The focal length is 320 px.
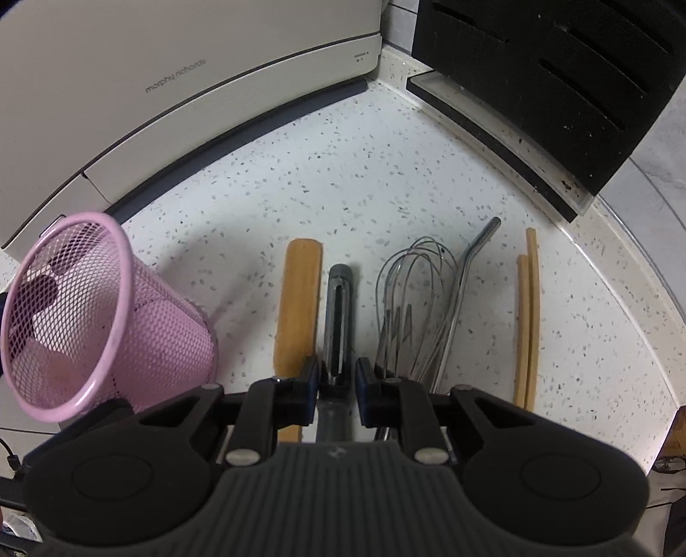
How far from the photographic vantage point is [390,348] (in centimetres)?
17.9

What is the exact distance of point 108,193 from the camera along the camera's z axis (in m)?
0.191

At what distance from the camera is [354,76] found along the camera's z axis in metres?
0.262

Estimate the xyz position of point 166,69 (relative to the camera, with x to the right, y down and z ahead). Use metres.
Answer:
(-0.110, -0.142, 0.149)

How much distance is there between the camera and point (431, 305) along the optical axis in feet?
0.618

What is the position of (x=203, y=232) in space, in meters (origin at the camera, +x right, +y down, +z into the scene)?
(-0.095, -0.040, 0.211)

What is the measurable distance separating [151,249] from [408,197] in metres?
0.191

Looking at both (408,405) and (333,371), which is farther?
(333,371)

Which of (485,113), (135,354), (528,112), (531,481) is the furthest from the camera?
(485,113)

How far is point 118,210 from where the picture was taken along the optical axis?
0.705 ft

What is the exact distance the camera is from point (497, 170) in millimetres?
232

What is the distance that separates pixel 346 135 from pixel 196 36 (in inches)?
5.74

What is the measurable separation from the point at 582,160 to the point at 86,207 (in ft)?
1.095

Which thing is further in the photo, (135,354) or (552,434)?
(135,354)

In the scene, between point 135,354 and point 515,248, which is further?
point 515,248

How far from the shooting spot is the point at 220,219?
215 millimetres

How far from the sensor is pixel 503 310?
18.7 cm

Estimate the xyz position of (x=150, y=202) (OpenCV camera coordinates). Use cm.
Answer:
(-15.2, -7.0, 22.2)

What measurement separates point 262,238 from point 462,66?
178 mm

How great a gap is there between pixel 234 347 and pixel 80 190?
165mm

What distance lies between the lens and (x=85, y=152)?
0.495 ft

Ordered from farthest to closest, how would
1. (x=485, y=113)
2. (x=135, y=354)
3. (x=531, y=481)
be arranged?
(x=485, y=113), (x=135, y=354), (x=531, y=481)

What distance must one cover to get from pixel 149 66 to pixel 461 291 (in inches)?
9.69
